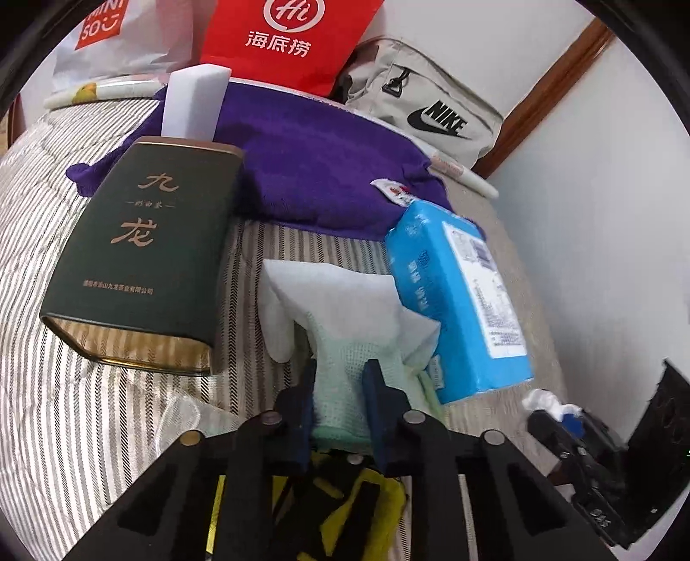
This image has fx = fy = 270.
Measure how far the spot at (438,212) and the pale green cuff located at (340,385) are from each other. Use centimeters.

Approximately 16.4 cm.

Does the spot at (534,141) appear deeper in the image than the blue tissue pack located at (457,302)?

Yes

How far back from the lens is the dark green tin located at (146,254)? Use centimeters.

The depth is 7.8 cm.

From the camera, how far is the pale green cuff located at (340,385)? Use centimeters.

That's 11.0 cm.

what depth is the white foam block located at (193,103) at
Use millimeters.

Around 134 mm.

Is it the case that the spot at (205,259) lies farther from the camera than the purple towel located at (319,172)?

No

